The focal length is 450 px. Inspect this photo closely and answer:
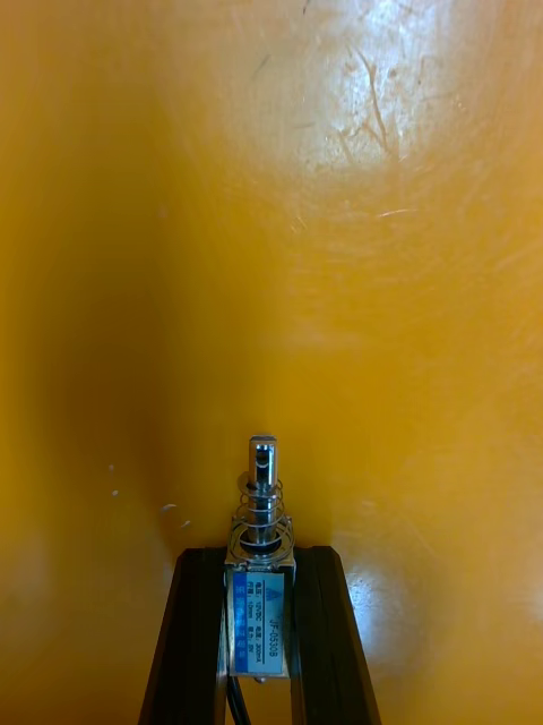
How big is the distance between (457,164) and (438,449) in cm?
5.6

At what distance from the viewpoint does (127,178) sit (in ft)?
0.240

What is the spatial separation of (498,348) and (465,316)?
1.0 cm

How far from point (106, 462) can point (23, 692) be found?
0.237 ft

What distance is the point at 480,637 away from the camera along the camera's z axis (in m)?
0.115

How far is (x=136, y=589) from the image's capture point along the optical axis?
0.103 meters

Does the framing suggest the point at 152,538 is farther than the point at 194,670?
Yes

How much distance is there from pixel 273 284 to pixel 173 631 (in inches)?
2.46

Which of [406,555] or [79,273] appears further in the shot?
[406,555]

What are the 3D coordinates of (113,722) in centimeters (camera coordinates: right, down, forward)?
(-3.9, 9.8, 11.7)

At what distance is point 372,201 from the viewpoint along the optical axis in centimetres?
7.7

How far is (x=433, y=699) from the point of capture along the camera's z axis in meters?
0.122

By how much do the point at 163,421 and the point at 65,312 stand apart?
0.028 metres

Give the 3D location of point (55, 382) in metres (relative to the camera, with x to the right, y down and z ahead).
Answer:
(-0.039, 0.006, 0.084)

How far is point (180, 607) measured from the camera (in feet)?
0.263

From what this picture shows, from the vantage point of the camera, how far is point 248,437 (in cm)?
9.1

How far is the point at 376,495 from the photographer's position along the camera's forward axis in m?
0.097

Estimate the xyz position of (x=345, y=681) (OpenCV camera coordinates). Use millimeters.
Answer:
(13, 51, 67)

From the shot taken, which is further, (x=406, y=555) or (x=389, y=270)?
(x=406, y=555)

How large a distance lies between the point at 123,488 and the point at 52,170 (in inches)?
2.45

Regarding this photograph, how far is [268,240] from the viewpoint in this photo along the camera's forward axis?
0.255 feet
